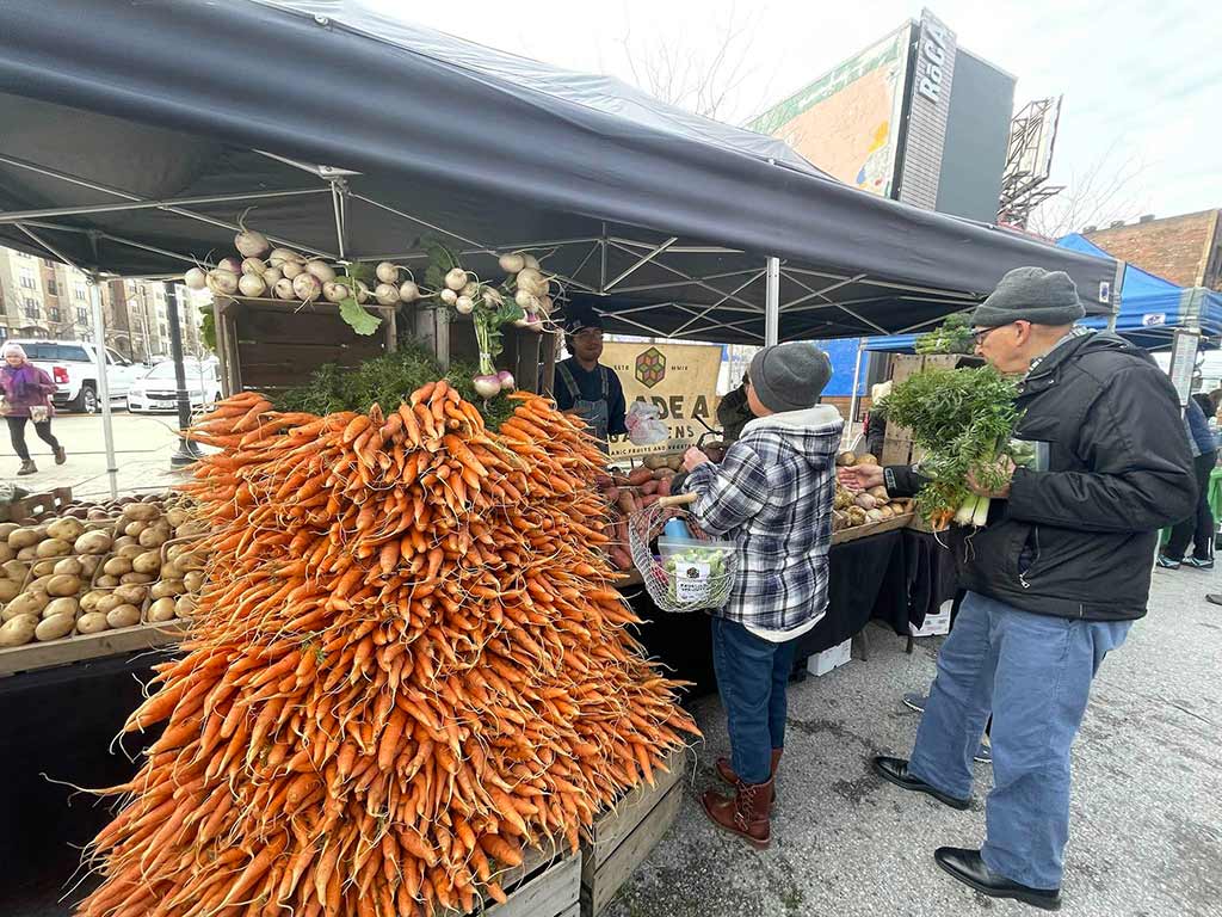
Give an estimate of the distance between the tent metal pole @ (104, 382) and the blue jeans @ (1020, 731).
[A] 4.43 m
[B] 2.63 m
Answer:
A
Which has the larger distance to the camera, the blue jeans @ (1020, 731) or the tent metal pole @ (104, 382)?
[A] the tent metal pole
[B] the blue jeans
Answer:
A
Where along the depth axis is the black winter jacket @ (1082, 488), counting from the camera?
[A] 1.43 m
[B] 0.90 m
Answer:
A
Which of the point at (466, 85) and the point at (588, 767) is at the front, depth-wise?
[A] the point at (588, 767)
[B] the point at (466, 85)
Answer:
B
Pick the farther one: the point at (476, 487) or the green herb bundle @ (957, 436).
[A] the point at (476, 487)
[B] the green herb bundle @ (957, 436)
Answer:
B
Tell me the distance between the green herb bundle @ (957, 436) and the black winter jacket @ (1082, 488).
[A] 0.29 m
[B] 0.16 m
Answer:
A
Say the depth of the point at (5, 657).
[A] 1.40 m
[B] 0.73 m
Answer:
A
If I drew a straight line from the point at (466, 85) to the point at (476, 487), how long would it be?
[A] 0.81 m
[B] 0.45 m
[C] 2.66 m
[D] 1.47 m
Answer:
A
